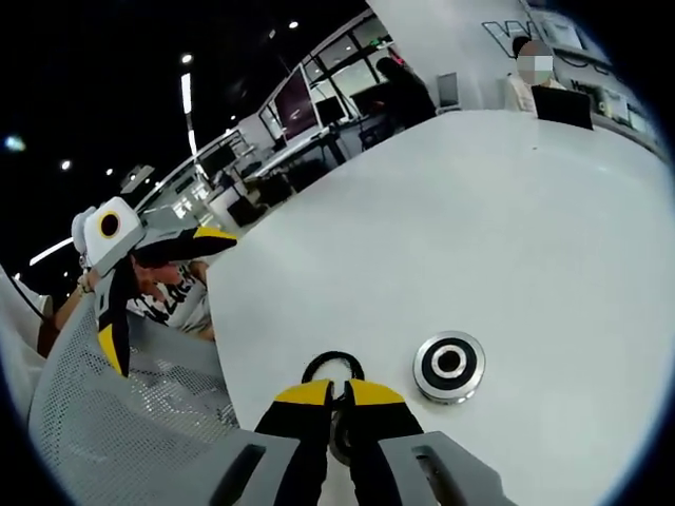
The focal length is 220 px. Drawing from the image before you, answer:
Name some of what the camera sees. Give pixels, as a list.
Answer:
- ring (332,366)

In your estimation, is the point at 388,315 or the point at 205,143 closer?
the point at 388,315

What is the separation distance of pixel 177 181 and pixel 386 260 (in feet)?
18.10

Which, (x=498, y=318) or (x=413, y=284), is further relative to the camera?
(x=413, y=284)

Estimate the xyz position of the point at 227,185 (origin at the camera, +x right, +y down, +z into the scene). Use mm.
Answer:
(-1871, -1389, 3193)

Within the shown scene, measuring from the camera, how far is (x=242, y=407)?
0.504 feet

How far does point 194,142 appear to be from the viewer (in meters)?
3.53

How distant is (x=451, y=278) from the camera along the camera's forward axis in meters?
0.17

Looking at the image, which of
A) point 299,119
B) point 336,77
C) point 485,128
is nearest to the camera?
point 485,128

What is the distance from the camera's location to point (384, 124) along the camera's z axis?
1750 mm

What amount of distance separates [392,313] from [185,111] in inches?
171.60

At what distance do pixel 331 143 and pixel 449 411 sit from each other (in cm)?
81.0

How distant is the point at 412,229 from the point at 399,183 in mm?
143

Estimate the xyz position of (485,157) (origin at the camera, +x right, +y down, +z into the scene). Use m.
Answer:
(0.257, -0.196, 0.295)

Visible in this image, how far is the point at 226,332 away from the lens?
24.5cm

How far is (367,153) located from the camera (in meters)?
0.60

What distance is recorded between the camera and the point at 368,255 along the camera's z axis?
235 mm

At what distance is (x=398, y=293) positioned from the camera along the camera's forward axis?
0.18 meters
